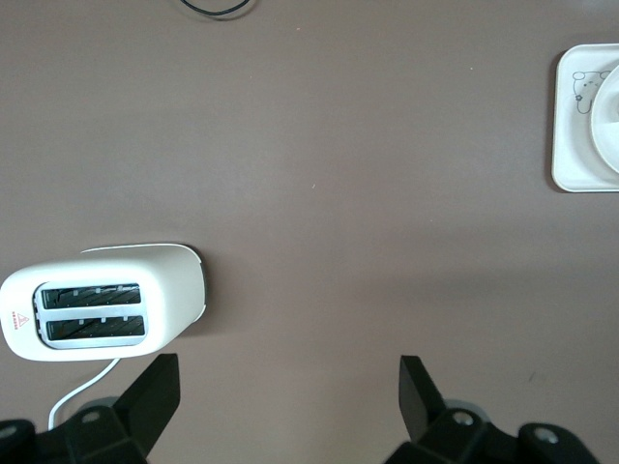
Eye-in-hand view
1. Which of point (22, 318) and point (278, 280) is the camera farther from?
Point (278, 280).
2. How far does the camera sit from point (357, 349)? Roughly is fine. Say it as you would aloud.
Sixty-two centimetres.
3. How distant is point (545, 231) from point (22, 318)? Roughly is fine. Say it as you would aloud.
Seventy-six centimetres.
4. Find the distance between point (456, 62) and the camera. Roughly is fine. Say it as you would aloud.
Fifty-eight centimetres.
5. More than 150 centimetres between the camera and point (545, 231)?
No.
